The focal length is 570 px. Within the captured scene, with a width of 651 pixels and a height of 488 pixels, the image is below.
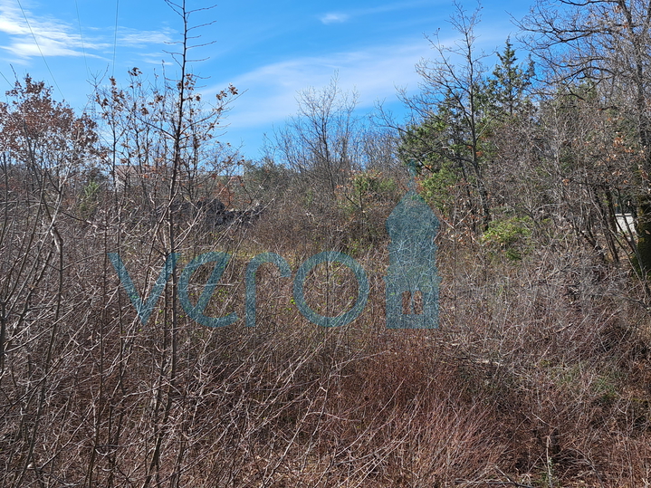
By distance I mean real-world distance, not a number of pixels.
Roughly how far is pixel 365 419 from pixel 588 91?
26.4 ft

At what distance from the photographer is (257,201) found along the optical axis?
702cm

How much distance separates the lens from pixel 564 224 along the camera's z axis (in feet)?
29.6

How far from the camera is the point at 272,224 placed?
12.0m

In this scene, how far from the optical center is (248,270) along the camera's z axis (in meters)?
6.56

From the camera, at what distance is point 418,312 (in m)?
6.85

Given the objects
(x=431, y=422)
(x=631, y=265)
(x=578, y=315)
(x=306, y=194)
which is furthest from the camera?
(x=306, y=194)

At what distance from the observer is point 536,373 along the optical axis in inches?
221

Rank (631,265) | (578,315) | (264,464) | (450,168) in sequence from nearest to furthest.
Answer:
(264,464), (578,315), (631,265), (450,168)

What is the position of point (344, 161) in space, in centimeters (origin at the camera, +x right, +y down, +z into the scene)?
(70, -299, 2055)

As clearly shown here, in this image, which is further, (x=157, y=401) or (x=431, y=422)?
(x=431, y=422)

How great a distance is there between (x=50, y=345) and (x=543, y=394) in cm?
452

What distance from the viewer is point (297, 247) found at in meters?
8.51

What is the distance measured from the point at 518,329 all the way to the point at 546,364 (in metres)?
0.48

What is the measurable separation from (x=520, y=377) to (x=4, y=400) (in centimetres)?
441

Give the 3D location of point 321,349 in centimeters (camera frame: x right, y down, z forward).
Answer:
(-3, 110, 591)

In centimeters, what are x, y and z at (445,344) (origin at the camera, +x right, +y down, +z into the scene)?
(133, 111, 620)

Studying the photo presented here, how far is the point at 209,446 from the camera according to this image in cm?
330

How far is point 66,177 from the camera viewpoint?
2.36 meters

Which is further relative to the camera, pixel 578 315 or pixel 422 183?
pixel 422 183

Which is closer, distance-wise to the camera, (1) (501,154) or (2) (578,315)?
(2) (578,315)

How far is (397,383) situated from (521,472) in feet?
4.65

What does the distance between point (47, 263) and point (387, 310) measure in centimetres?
497
